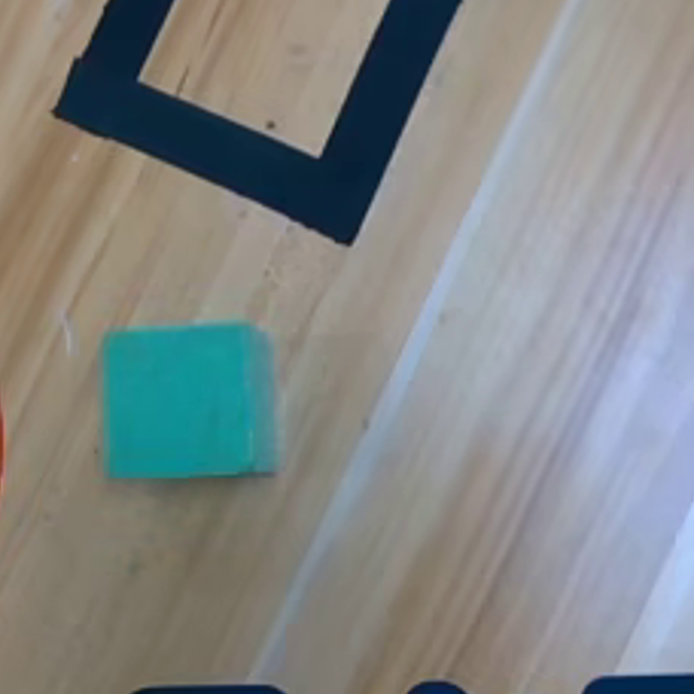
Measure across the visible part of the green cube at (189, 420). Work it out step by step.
True span ≈ 3.9 cm
Endpoints: (185, 328), (192, 477)
Apparent span = √((192 - 185)² + (477 - 328)²) = 149 px
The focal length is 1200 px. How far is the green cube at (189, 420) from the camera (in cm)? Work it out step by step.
Distance from the camera = focal length × true span / apparent span = 1200 × 3.9 / 149 = 31.4 cm
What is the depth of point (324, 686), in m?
0.343
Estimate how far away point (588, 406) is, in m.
0.340
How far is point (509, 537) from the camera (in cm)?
34.0
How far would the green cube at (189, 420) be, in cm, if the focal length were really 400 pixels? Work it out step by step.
Distance from the camera = focal length × true span / apparent span = 400 × 3.9 / 149 = 10.5 cm
